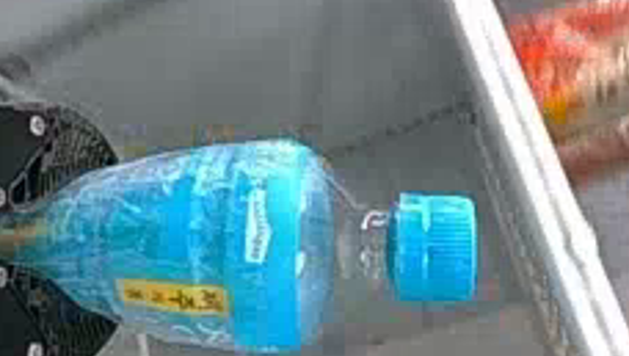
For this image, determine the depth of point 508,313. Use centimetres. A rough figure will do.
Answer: 51
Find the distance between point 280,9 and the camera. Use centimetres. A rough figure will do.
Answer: 41
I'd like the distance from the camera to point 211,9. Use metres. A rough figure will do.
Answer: 0.39
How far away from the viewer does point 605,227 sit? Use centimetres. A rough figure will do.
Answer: 52
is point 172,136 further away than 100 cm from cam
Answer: no
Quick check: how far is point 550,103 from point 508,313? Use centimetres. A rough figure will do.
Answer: 28
